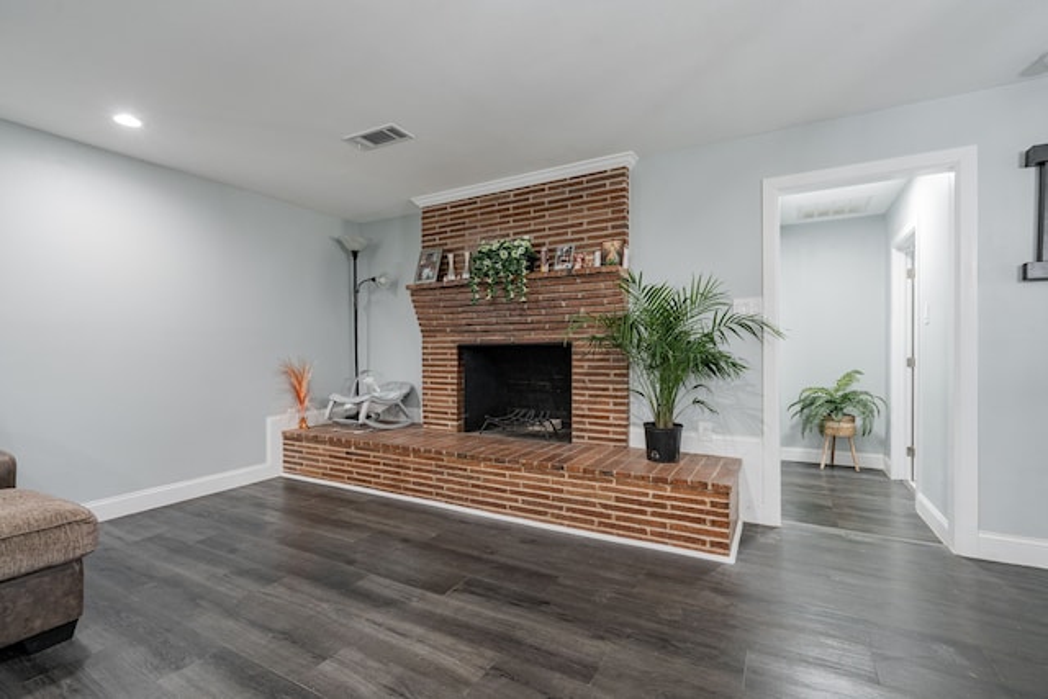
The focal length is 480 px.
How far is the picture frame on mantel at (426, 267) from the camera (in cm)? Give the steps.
Edge pixels: (431, 247), (425, 283)
Real size ≈ 32.7 cm
Size in the image = √((431 − 425)² + (283 − 247)²) = 36 px
Depth = focal length × real size ÷ size in the image = 480 × 32.7 ÷ 36 = 436.0 cm
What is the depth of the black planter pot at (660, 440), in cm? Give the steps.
Edge pixels: (653, 422), (653, 462)
Real size ≈ 25.2 cm
Size in the image = 462 − 422 = 40 px
Depth = focal length × real size ÷ size in the image = 480 × 25.2 ÷ 40 = 302.4 cm
